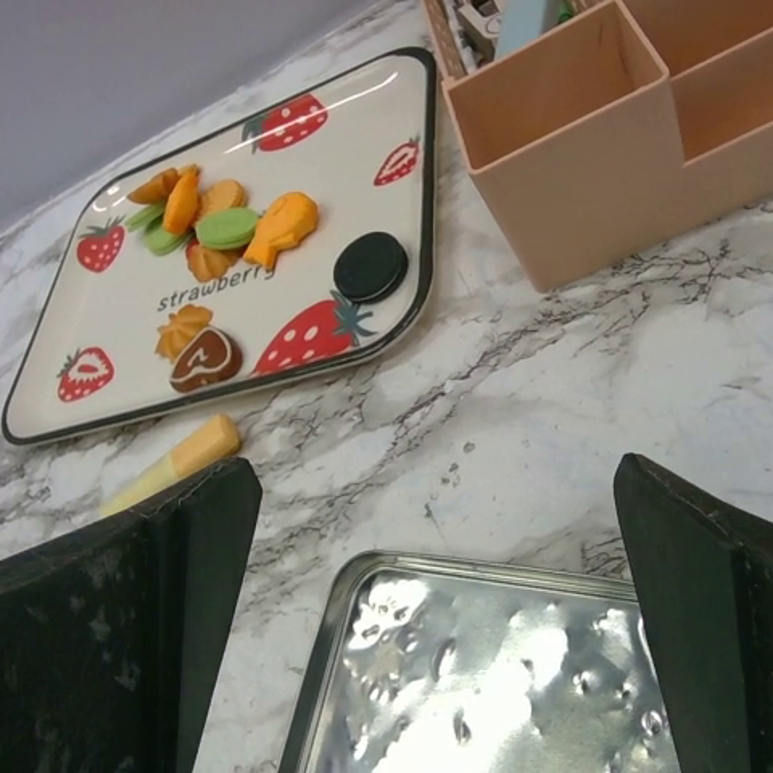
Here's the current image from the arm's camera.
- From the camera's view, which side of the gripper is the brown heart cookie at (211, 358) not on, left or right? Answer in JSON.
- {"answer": "right"}
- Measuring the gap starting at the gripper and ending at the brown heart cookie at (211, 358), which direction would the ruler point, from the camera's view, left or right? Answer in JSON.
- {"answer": "left"}
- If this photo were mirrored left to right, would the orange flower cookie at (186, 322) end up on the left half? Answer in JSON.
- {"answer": "no"}
